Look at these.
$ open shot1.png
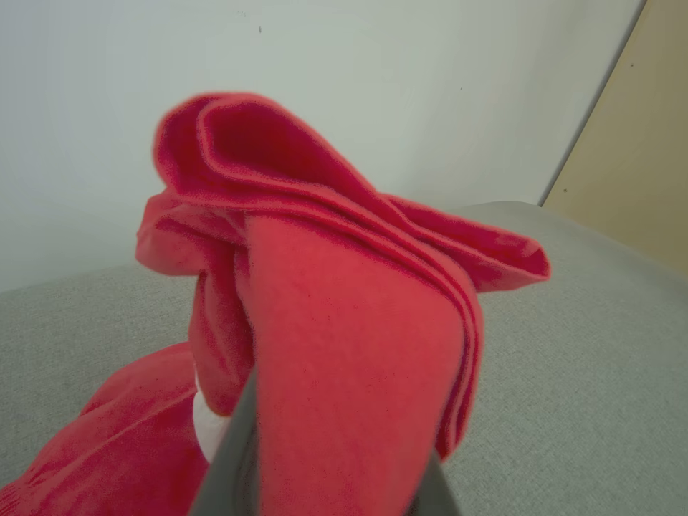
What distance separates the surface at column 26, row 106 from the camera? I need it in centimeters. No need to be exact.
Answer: 40 centimeters
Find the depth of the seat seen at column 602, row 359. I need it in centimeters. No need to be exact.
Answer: 41 centimeters
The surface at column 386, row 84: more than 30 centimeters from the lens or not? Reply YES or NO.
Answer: YES
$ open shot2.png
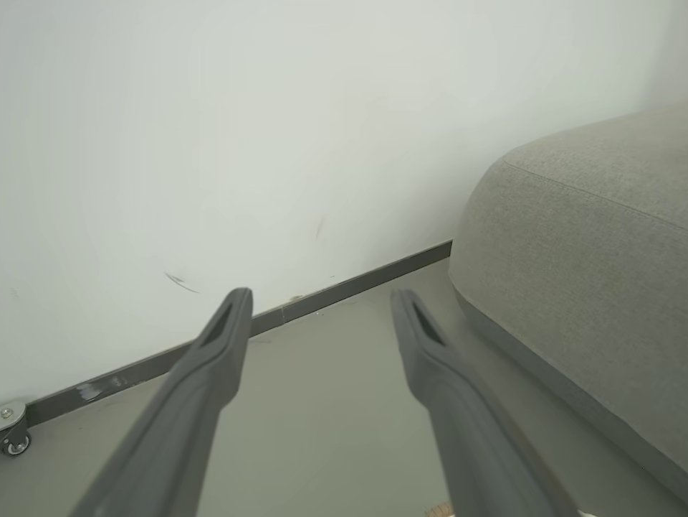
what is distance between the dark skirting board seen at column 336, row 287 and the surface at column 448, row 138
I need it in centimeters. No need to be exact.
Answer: 38 centimeters
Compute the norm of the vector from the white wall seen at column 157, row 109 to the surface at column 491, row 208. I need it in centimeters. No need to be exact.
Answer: 48 centimeters
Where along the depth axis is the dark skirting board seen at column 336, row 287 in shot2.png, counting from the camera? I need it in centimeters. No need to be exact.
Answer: 76 centimeters
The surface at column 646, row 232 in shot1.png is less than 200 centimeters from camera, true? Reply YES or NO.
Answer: YES
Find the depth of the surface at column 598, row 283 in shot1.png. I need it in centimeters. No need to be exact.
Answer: 54 centimeters
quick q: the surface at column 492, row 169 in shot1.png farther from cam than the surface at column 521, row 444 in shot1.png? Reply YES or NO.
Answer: YES
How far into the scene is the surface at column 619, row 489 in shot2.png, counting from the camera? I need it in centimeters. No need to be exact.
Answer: 45 centimeters
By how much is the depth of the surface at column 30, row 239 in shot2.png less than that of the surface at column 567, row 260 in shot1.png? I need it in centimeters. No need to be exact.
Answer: 13 centimeters
